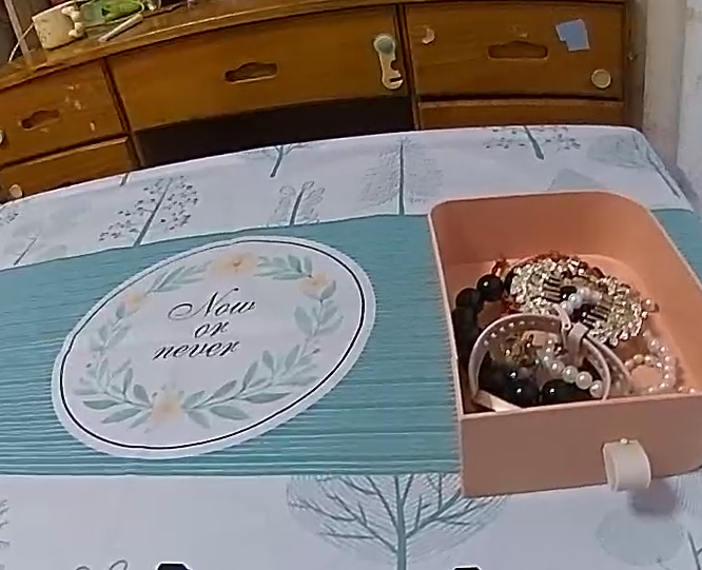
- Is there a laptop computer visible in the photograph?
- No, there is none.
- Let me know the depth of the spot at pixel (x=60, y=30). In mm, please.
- 1136 millimeters
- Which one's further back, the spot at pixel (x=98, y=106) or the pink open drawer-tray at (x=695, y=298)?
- the spot at pixel (x=98, y=106)
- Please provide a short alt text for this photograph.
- An open pink tray of beaded jewellery rests on a tree-patterned cloth.
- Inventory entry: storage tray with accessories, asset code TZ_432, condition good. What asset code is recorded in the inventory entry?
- TZ_432
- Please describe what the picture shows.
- The picture shows a pink tray holding beaded jewellery and a pale band, set on a white and teal cloth printed with trees and the words "Now or never", with wooden drawers in the background.
